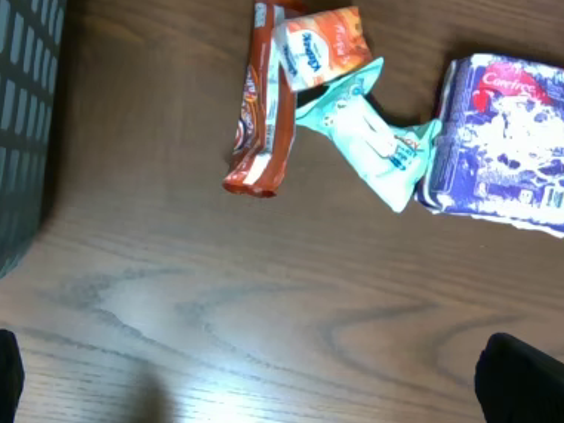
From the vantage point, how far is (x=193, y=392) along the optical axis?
0.408 m

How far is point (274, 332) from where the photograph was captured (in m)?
0.416

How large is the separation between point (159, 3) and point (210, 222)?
18.9cm

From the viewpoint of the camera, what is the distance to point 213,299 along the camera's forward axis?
0.407 meters

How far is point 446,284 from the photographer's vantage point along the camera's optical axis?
1.429 feet

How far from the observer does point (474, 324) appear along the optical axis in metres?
0.441

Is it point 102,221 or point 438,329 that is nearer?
point 102,221

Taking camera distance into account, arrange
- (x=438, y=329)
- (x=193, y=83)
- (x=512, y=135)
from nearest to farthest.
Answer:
(x=512, y=135), (x=193, y=83), (x=438, y=329)

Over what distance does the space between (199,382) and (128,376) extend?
2.35 inches

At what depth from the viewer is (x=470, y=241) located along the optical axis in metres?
0.437

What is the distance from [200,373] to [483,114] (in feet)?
1.008

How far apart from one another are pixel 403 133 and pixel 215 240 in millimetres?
176

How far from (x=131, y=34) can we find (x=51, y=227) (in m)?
0.173

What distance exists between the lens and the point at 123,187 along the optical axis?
0.392 meters

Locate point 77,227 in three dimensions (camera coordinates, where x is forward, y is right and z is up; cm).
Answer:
(38.8, -17.0, -1.3)

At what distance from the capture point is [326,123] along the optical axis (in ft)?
1.236

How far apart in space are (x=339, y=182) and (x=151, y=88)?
0.178 m

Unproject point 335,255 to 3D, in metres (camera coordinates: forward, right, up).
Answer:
(0.420, 0.045, -0.037)

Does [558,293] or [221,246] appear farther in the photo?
[558,293]

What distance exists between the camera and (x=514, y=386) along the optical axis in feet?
0.291

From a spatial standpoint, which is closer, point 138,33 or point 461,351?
point 138,33

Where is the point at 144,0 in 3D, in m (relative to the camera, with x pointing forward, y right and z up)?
(0.387, -0.115, 0.177)

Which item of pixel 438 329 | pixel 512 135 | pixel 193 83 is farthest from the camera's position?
pixel 438 329
